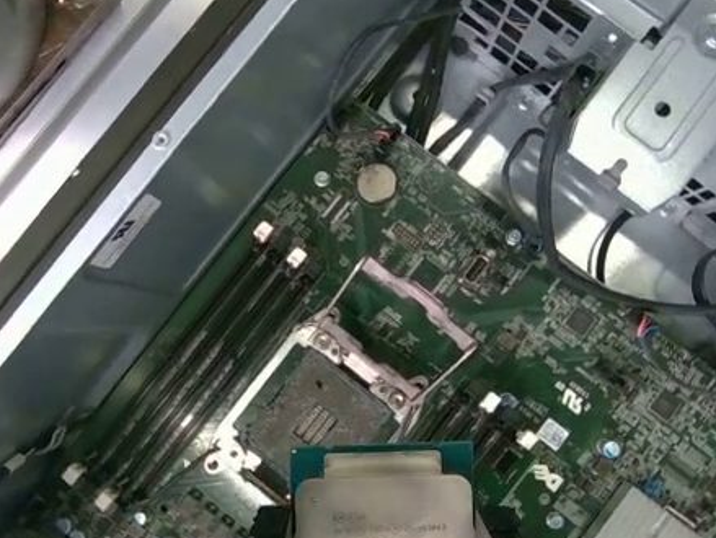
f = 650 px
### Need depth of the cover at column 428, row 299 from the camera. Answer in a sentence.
The cover at column 428, row 299 is at a depth of 32.1 centimeters.

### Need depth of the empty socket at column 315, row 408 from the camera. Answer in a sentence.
The empty socket at column 315, row 408 is at a depth of 31.5 centimeters.

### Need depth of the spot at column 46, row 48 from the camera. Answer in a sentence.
The spot at column 46, row 48 is at a depth of 35.1 centimeters.

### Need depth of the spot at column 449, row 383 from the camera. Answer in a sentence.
The spot at column 449, row 383 is at a depth of 32.0 centimeters.

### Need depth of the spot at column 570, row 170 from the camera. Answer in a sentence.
The spot at column 570, row 170 is at a depth of 34.5 centimeters.

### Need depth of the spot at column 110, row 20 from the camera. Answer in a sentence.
The spot at column 110, row 20 is at a depth of 36.3 centimeters.

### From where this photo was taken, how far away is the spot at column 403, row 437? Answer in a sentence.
Judging by eye, the spot at column 403, row 437 is 31.6 centimeters from the camera.

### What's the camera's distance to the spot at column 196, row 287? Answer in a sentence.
The camera sees the spot at column 196, row 287 at a depth of 32.5 centimeters.

